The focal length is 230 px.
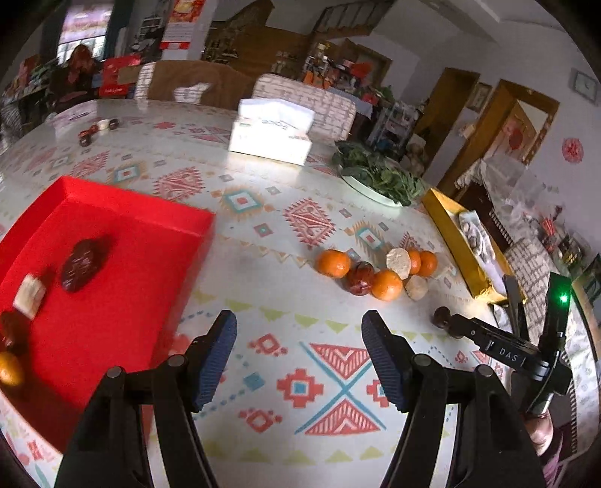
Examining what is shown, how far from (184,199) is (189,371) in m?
0.23

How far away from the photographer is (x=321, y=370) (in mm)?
170

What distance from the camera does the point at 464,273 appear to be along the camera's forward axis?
1.141ft

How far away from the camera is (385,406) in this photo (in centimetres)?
15.9

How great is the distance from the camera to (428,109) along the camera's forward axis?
8.990 ft

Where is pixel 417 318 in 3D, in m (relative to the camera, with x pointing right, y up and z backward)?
(0.141, -0.079, -0.243)

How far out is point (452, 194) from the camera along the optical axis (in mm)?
2161

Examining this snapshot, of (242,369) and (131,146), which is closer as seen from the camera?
(242,369)

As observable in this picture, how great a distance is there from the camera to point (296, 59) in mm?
2510

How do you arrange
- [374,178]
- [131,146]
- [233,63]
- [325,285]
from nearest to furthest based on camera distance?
[325,285] < [131,146] < [374,178] < [233,63]

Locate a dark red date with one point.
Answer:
(83, 260)

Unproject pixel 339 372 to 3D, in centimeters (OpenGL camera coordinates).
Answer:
(3.3, -9.9, -17.3)

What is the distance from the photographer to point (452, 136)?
7.359 ft

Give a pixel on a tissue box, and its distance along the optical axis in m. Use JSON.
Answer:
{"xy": [271, 131], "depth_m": 0.347}

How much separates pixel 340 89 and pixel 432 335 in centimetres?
291.6

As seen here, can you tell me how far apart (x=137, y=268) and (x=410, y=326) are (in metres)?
0.28

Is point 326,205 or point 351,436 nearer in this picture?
point 351,436

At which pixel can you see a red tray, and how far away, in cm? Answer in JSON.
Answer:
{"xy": [132, 210], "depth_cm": 19.2}

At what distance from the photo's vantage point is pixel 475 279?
0.32 meters

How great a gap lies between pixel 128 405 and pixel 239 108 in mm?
416
